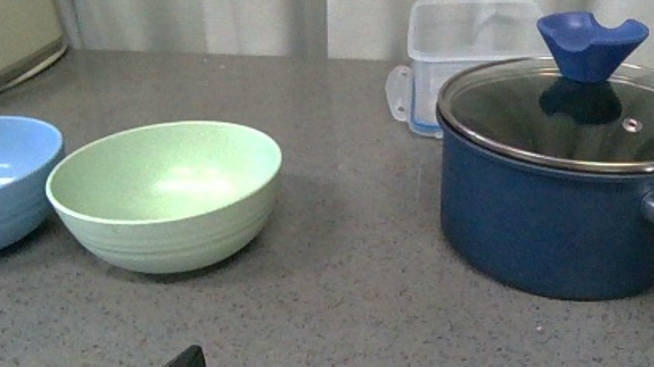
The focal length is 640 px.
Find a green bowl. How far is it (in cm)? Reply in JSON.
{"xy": [171, 197], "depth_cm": 43.6}
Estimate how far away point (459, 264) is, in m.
0.392
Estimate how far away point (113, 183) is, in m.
0.412
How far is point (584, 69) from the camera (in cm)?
34.8
